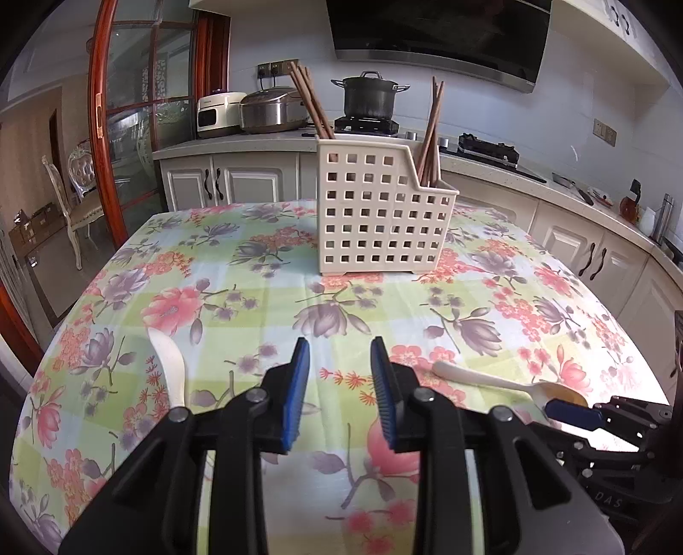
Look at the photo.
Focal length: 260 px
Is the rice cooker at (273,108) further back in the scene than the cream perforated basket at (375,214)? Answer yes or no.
yes

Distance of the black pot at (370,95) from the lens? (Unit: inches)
about 29.7in

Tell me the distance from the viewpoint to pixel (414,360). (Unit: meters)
about 0.209m

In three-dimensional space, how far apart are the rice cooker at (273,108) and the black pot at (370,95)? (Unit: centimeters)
about 39.9cm

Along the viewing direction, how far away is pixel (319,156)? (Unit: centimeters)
about 21.5cm

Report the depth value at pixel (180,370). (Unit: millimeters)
about 181mm

